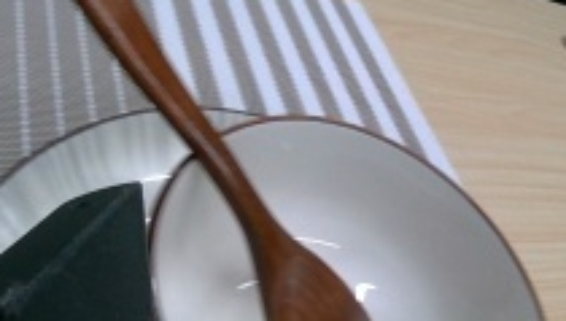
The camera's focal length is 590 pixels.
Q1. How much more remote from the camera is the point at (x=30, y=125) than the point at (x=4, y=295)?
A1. 17.6 centimetres.

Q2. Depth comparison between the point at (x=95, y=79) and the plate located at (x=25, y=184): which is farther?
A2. The point at (x=95, y=79).

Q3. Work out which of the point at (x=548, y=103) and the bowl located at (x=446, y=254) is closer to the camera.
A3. The bowl located at (x=446, y=254).

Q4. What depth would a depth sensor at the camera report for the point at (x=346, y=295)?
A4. 18.3 centimetres.

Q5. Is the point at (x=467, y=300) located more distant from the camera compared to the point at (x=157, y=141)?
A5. No.

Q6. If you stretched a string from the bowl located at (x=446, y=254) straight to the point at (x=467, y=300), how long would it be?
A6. 1.7 centimetres.

